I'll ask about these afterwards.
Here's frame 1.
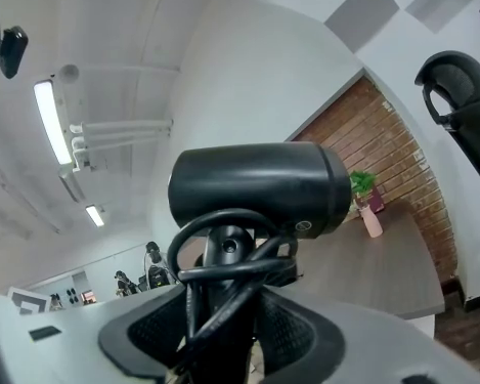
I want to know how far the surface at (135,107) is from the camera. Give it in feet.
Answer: About 5.8 ft.
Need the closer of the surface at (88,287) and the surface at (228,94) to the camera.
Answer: The surface at (228,94).
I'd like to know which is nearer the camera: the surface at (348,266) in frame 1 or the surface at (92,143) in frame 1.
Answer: The surface at (348,266) in frame 1.
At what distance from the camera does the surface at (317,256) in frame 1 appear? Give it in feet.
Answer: About 2.3 ft.
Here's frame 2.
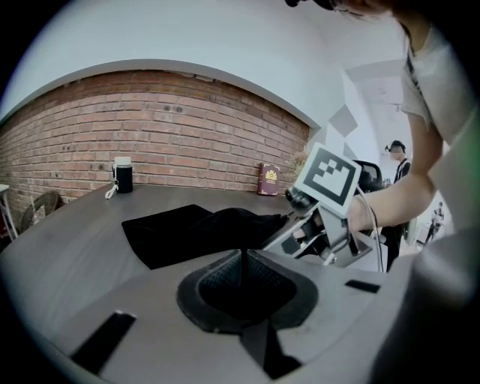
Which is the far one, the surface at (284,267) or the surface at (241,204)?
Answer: The surface at (241,204).
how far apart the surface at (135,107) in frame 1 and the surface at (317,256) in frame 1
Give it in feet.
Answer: About 8.6 ft.
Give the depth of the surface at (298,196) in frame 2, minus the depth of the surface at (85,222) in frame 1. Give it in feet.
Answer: -9.7 ft.
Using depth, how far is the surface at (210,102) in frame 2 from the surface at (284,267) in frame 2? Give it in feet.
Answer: About 2.7 ft.
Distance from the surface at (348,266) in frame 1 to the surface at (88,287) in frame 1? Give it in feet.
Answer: About 19.5 ft.
